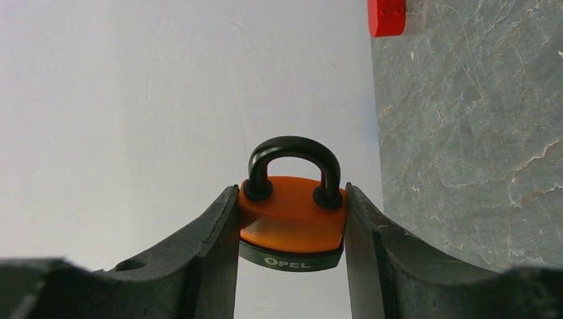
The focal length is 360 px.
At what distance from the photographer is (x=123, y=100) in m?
0.582

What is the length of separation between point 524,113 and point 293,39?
16.98 inches

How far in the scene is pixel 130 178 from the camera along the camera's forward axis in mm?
589

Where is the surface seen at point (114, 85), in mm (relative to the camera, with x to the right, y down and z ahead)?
(-266, -119, 580)

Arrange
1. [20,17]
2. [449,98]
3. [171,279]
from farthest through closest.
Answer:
[20,17] > [449,98] > [171,279]

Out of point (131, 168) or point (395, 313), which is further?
point (131, 168)

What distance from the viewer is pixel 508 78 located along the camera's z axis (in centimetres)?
22.6

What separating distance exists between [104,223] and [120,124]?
16.3 cm

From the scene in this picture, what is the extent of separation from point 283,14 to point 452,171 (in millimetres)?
398

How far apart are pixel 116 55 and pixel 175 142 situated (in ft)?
0.543

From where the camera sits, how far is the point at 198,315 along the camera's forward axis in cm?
7.8

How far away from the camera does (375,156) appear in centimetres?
60.2

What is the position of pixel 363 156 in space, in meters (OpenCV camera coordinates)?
(0.139, -0.006, 0.602)

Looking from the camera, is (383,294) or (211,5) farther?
(211,5)

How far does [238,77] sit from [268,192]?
0.475 metres

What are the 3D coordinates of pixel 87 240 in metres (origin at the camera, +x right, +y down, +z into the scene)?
(-0.311, 0.130, 0.591)

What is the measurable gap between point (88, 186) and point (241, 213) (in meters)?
0.538

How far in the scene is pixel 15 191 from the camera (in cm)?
58.3

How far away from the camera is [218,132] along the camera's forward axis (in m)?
0.591

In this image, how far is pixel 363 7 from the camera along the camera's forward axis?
1.929 ft

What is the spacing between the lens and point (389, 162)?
1.598 ft

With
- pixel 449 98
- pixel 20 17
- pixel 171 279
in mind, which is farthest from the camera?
pixel 20 17

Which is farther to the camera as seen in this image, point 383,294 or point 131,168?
point 131,168
